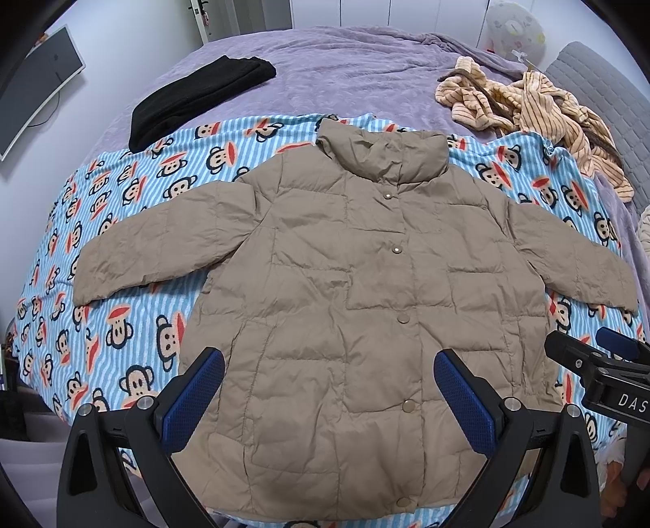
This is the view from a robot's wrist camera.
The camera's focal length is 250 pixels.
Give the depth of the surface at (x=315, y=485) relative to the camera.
0.201 meters
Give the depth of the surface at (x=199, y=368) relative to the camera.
0.091 meters
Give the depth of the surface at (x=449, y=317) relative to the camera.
0.292 meters
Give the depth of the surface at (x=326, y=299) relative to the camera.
0.306 meters
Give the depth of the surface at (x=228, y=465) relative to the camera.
0.212 meters
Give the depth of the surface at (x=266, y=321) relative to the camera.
0.291 meters
